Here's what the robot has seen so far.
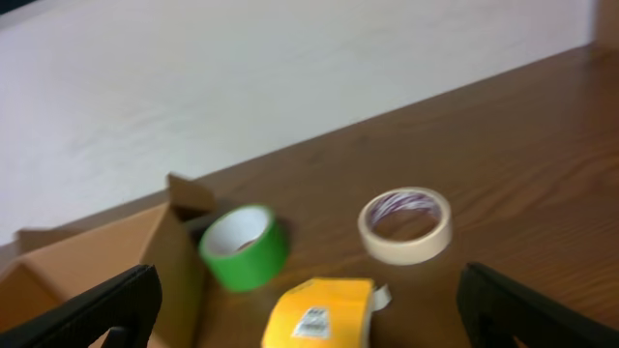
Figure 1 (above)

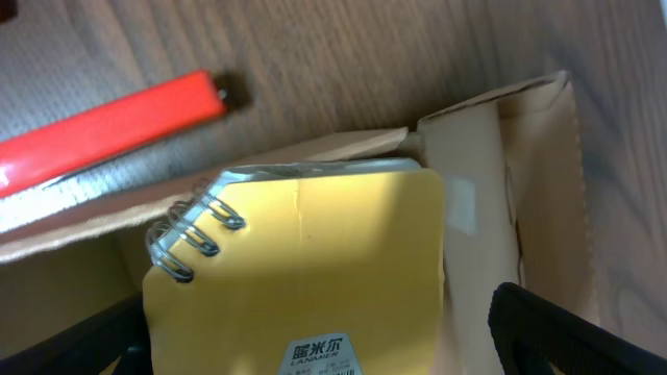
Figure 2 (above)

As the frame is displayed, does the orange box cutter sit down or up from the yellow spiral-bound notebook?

Up

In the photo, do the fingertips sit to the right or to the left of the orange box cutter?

Right

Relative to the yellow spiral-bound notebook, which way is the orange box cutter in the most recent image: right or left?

Left

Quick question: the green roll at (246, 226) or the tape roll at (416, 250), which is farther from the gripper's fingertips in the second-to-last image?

The green roll

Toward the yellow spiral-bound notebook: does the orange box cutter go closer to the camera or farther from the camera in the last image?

Closer

